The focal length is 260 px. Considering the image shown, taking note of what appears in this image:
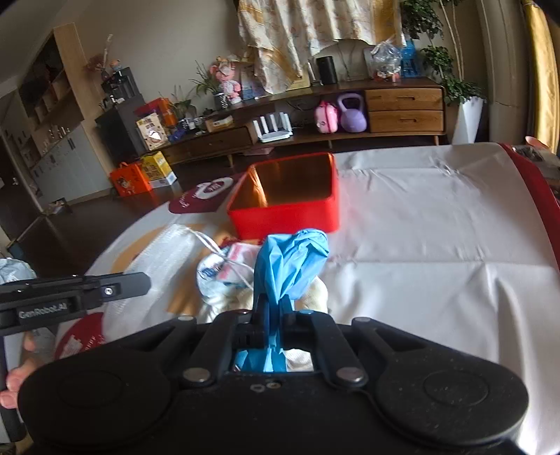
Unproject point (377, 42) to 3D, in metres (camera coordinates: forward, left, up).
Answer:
(1.215, -0.652, 1.250)

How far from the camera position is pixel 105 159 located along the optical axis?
7.802 ft

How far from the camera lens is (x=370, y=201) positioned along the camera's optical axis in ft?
1.441

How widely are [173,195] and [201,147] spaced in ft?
1.459

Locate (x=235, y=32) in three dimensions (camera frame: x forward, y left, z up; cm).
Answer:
(148.7, 29.5, 154.2)

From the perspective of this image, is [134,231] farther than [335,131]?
No

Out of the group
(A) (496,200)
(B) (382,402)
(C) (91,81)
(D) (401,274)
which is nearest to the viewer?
(B) (382,402)

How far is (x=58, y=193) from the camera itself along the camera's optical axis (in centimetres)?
309.0

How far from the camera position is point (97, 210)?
7.859 feet

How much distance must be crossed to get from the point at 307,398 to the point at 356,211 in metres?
0.410

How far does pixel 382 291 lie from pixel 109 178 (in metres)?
3.044

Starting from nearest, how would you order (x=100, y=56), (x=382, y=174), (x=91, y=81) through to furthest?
(x=382, y=174)
(x=100, y=56)
(x=91, y=81)

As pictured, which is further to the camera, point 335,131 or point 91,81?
point 91,81

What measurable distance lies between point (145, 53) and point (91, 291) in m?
2.554

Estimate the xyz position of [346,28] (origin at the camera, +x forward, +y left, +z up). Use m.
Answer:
(1.200, -0.454, 1.326)

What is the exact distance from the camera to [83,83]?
1.875 metres

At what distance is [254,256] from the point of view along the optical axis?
0.382 metres

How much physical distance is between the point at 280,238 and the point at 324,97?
1.744m

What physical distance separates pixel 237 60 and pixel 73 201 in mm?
3258

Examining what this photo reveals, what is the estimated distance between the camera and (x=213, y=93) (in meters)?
1.721

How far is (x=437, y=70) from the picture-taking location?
3.791 feet

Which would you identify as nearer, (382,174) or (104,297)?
(104,297)

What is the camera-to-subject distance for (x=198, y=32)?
1.529 metres
